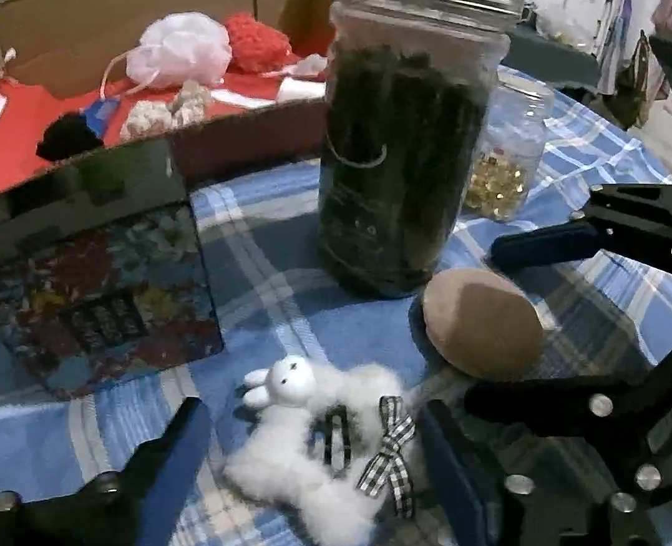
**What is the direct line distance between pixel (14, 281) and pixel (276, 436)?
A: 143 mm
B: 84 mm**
B

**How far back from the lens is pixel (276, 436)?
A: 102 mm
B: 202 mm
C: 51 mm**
A

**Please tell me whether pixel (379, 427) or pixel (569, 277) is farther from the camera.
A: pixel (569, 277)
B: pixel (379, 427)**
A

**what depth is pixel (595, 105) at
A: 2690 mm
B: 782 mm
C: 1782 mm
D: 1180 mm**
C

